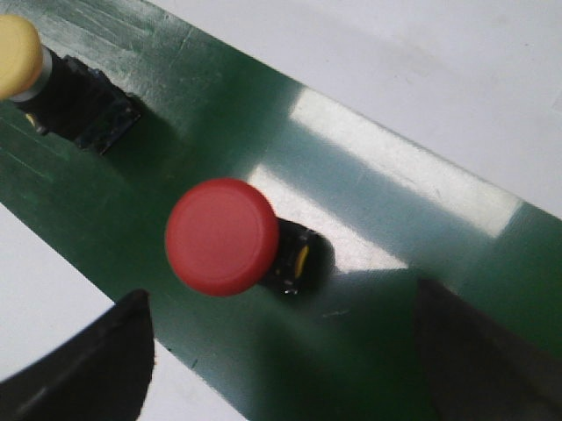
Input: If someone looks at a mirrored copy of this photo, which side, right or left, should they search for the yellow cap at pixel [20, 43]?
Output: Right.
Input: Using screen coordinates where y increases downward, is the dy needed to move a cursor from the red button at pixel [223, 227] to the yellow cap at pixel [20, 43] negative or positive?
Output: Negative.
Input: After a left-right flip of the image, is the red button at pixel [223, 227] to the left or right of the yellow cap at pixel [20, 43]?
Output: Left.
